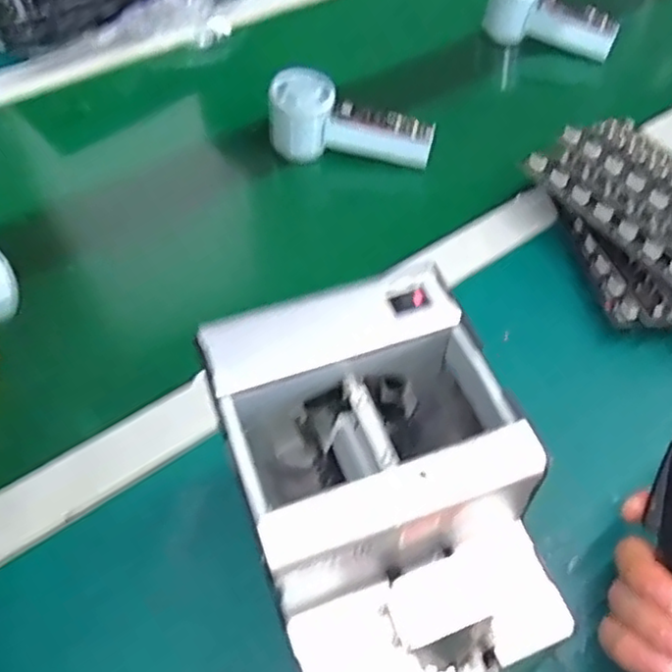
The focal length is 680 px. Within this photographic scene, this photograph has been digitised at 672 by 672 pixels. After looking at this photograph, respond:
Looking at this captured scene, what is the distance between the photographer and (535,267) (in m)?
0.548

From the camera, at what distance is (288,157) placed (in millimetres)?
639

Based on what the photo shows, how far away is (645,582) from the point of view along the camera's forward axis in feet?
1.081

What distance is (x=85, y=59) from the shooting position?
72.4 centimetres

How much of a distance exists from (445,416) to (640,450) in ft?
0.681

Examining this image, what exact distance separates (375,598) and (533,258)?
33.5cm

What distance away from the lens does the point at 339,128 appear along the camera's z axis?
613 mm

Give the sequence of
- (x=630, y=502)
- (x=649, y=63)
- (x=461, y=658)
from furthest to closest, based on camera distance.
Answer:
(x=649, y=63), (x=630, y=502), (x=461, y=658)

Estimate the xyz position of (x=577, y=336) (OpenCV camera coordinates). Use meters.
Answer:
(0.193, 0.001, 0.525)

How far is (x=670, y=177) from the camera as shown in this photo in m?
0.556

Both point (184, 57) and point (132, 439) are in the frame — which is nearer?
point (132, 439)

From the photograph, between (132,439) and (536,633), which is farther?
(132,439)

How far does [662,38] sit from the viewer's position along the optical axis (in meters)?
1.378

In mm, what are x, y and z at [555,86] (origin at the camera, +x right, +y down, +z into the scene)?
(270, -305, 812)

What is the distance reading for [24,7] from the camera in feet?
2.334

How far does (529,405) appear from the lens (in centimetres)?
52.9

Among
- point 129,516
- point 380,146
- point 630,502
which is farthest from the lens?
point 380,146

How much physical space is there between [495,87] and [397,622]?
715 millimetres

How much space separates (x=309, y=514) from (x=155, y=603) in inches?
7.84

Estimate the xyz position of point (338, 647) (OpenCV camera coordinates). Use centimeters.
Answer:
(0.2, 13.9, 30.1)

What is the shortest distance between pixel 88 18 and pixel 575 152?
51.1cm

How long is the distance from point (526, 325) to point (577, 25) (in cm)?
40.4

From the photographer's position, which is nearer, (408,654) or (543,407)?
(408,654)
